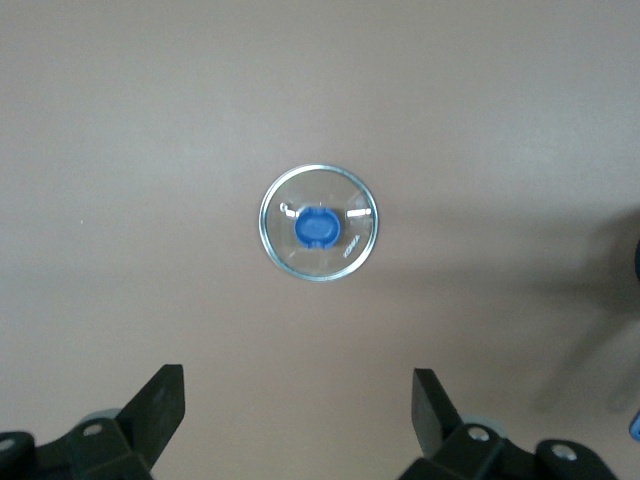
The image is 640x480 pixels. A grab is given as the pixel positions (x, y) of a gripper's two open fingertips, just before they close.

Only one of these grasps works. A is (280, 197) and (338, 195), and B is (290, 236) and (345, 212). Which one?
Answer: B

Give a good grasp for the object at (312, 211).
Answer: [[289, 225], [346, 226]]

